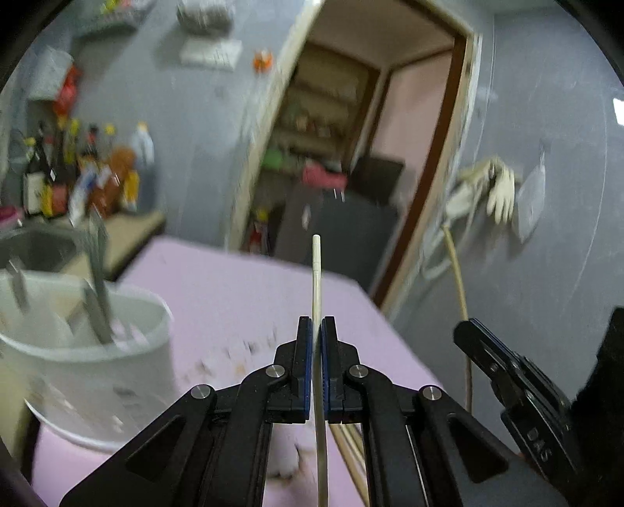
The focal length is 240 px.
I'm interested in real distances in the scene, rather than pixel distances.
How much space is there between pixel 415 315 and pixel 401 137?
1102 millimetres

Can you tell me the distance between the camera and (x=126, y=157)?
1.372 feet

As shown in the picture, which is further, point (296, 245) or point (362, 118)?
point (362, 118)

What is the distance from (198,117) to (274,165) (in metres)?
1.23

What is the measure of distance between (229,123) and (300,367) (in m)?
0.67

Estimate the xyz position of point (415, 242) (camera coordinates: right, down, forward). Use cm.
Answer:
(42.7, -8.5, 93.0)

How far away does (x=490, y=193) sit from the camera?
0.63 m

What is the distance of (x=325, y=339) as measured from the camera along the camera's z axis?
0.10 metres

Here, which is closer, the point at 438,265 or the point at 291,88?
the point at 438,265

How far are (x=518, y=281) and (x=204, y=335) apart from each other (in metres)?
0.88

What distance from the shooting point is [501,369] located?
94mm

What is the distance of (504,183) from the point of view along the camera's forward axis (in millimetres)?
593

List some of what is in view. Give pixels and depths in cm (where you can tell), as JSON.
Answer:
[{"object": "pale chopstick", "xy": [317, 281], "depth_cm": 13.8}, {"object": "hose", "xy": [456, 268]}, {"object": "sink", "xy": [35, 250]}, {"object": "pink tablecloth", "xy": [234, 296], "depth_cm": 36.2}, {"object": "white utensil holder", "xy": [98, 351]}]

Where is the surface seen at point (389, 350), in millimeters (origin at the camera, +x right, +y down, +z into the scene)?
(123, 140, 355)

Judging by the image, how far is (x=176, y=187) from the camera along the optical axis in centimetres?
58.1

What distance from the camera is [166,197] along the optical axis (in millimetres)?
584

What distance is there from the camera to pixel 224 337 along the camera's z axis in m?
0.28

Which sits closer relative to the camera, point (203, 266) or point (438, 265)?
point (203, 266)
